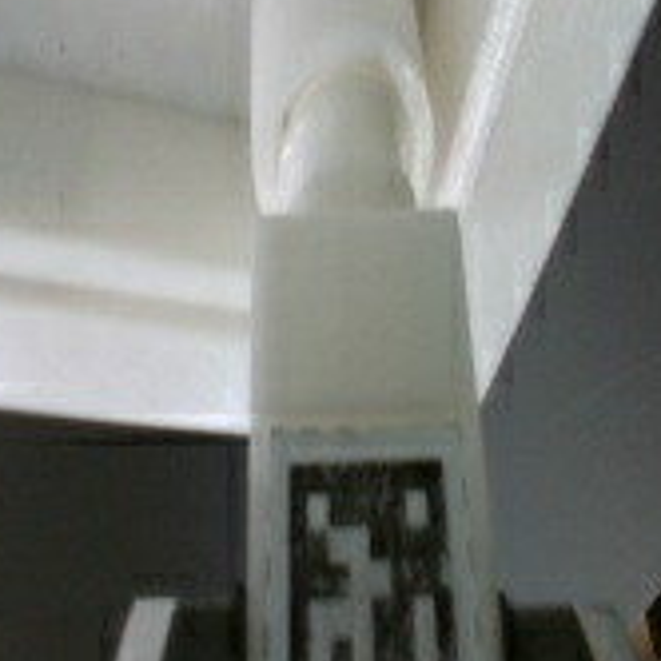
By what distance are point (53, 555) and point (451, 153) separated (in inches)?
6.78

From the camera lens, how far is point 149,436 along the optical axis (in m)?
0.196

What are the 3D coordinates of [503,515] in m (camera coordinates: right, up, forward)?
(0.065, -0.039, 0.238)

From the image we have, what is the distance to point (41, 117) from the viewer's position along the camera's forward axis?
0.126m

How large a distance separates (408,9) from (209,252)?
46 mm

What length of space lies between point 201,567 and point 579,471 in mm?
140

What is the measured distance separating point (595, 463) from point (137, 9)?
18.0 centimetres

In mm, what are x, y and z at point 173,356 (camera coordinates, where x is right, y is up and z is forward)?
(-33, -3, 133)

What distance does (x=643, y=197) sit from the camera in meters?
0.167

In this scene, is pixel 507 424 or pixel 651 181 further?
pixel 507 424

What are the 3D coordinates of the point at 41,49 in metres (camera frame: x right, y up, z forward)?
(-0.058, 0.032, 0.127)

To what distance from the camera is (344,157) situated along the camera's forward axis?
0.087 metres

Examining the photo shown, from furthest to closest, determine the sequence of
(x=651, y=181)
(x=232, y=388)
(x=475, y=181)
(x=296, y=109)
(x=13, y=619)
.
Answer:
1. (x=13, y=619)
2. (x=651, y=181)
3. (x=232, y=388)
4. (x=475, y=181)
5. (x=296, y=109)

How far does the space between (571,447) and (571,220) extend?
0.068 meters

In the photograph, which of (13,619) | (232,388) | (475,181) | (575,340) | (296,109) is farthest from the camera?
(13,619)

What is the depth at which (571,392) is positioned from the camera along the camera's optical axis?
0.205m

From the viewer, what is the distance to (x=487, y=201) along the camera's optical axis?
0.398 feet

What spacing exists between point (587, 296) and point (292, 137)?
11.9 cm

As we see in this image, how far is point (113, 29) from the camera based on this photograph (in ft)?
0.415

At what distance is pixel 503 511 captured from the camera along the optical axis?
0.237 metres

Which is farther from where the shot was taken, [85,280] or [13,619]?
[13,619]

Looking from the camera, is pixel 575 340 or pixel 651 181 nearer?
pixel 651 181

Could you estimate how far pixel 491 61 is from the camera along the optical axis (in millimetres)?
107
